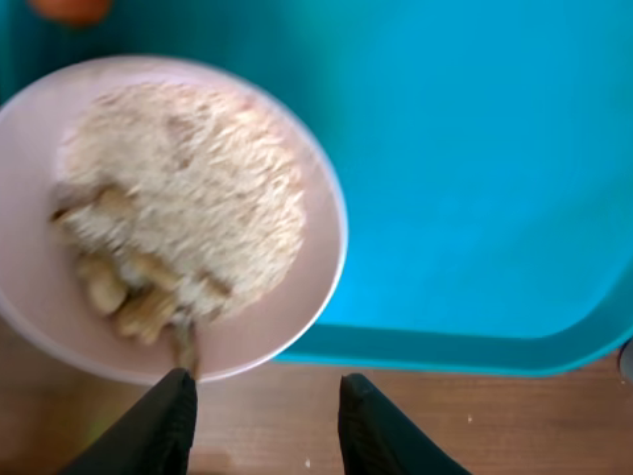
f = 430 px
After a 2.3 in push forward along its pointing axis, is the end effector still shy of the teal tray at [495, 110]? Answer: Yes
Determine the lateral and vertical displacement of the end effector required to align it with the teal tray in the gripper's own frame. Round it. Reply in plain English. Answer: Needs 4 in to the right and 2 in up to point at the teal tray.
